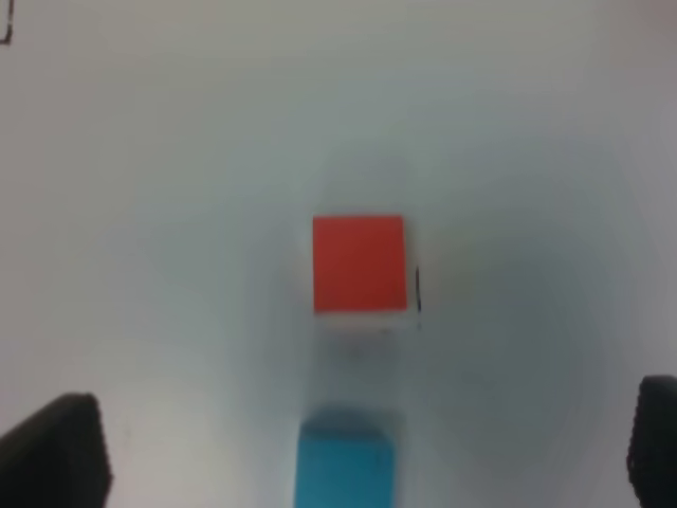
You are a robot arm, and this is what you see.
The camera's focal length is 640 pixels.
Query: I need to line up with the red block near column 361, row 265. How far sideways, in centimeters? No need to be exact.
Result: That's 1 centimeter to the right.
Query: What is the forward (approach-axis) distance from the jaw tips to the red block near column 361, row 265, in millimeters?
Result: 149 millimeters.
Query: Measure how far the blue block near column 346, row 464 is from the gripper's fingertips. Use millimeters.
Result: I'd put it at 152 millimeters.
